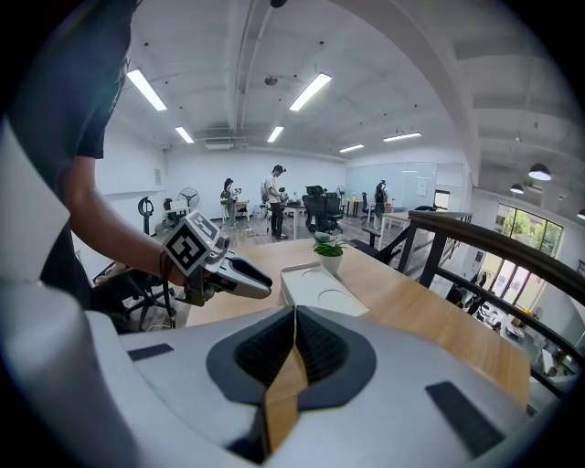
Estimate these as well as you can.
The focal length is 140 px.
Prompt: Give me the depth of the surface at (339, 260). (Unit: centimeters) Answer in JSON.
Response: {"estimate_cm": 49.5}

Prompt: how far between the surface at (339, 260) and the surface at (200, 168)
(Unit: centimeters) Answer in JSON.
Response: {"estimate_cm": 583.7}

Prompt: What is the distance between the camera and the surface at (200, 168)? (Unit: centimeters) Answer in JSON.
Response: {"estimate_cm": 423.8}

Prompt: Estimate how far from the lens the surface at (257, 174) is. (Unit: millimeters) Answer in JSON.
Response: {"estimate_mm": 5027}

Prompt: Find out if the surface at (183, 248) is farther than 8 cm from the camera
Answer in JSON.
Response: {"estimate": true}

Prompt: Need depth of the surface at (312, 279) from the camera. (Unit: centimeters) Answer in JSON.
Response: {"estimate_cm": 39.8}

